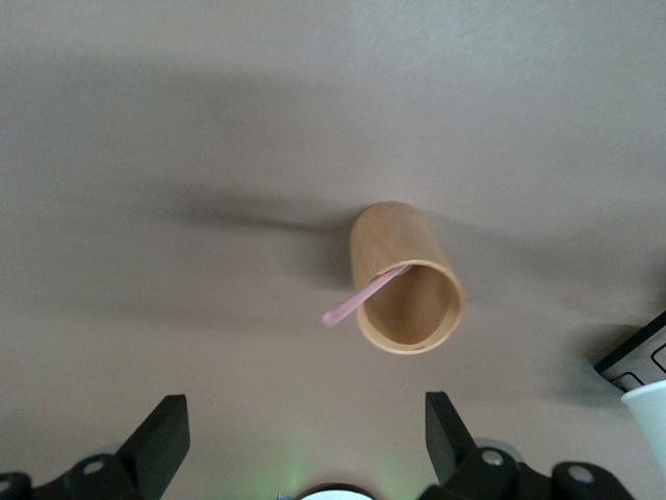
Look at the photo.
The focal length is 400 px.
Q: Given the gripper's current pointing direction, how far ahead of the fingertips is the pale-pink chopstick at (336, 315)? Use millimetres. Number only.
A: 57
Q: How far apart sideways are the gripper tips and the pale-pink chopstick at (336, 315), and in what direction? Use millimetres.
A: right by 12
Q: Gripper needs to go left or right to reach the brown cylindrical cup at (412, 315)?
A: right
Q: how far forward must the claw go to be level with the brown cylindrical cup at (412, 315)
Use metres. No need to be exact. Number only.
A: 0.16
